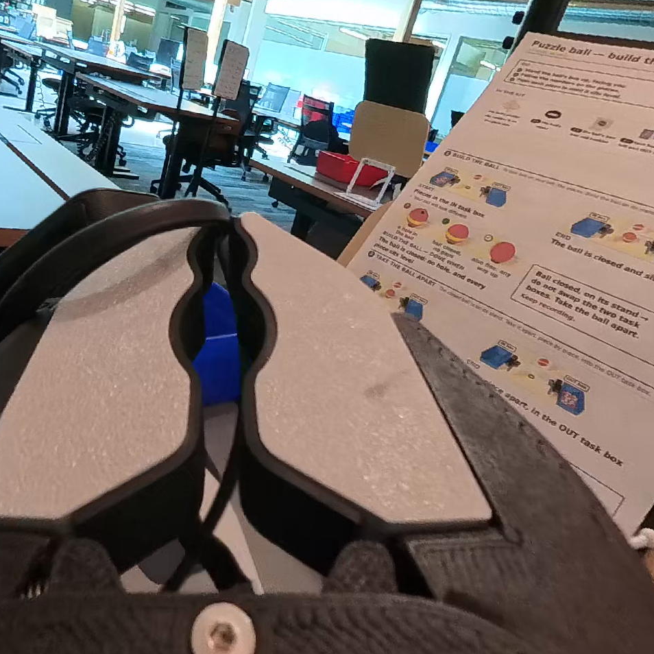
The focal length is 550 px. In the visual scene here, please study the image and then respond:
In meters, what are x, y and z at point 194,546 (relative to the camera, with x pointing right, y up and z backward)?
(-0.056, -0.086, -0.228)

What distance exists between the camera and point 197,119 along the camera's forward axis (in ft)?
11.197

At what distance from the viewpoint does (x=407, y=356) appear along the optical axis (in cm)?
9.1

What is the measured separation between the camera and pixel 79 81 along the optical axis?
395.6 cm

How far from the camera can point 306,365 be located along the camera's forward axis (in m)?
0.087

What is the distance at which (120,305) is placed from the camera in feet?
0.300

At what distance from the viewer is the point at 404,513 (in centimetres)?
7.1

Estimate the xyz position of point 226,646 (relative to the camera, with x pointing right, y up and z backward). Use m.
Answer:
(-0.010, -0.030, -0.056)

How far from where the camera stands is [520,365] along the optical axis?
45.9cm

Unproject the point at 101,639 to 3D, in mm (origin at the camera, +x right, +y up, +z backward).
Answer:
(-21, -28, -51)

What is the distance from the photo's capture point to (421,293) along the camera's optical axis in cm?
51.0

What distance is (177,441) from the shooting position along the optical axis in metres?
0.073
